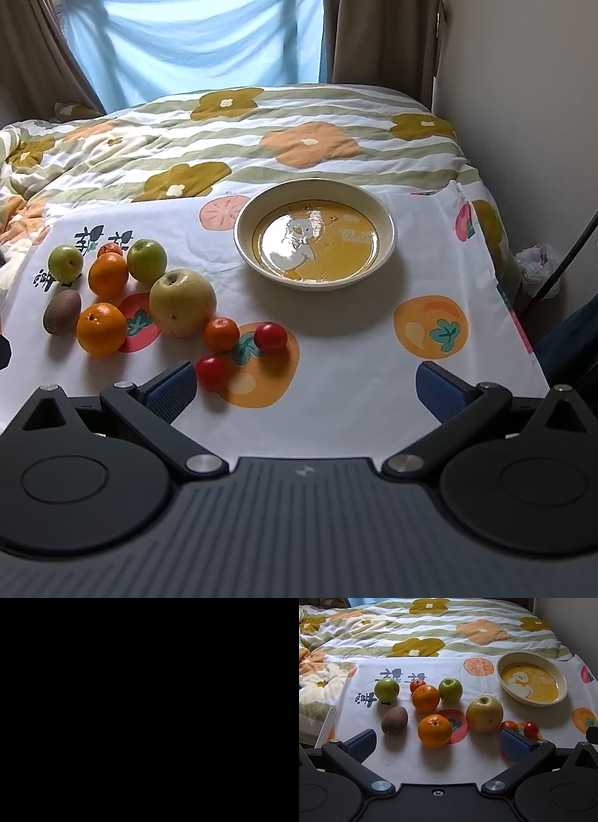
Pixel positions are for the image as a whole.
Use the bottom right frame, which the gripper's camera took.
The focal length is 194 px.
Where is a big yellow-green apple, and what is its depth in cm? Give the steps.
Position in the image: (484, 714)
Endpoints: (467, 723), (501, 706)
Size in the image = √((501 − 467)² + (723 − 706)²) = 38 px
Actual size ≈ 7.2 cm
Distance = focal length × actual size / size in the image = 194 × 7.2 / 38 = 36.8 cm
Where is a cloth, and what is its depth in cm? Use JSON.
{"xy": [532, 714], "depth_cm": 39.5}
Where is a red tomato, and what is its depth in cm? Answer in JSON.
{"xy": [531, 730], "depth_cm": 34.4}
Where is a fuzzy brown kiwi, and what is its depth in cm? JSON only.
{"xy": [394, 720], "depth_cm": 34.9}
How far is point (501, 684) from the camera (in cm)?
42.7
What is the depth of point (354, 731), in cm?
36.8
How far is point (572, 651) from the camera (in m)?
1.05
